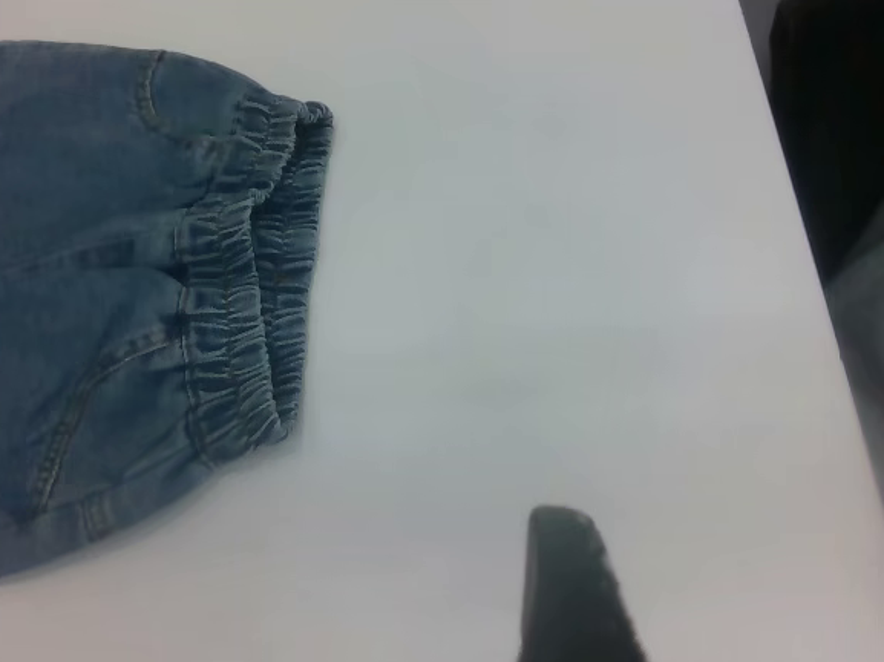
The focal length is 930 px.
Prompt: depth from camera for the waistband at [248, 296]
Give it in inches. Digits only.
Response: 19.0

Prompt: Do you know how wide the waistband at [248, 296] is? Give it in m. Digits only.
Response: 0.066

